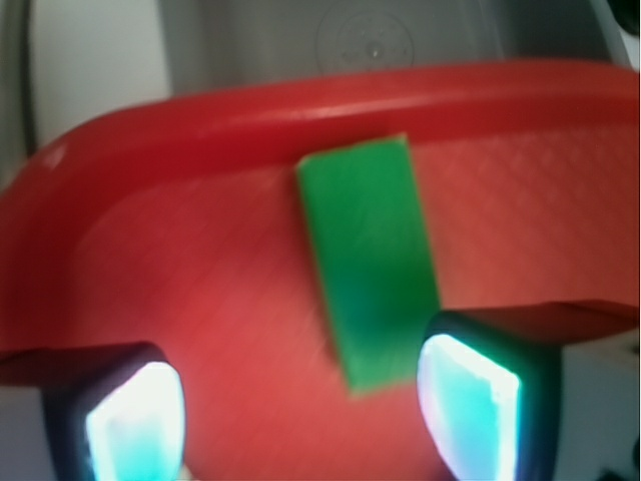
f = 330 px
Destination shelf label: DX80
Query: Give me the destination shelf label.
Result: DX80
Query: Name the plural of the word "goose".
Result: Geese
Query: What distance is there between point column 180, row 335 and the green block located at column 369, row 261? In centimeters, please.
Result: Roughly 6.3 centimetres
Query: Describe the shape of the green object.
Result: It is a rectangle with straight sides.
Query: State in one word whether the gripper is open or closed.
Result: Open
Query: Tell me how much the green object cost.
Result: The photo can't show that.
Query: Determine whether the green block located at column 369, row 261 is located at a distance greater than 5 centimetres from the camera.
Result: Yes
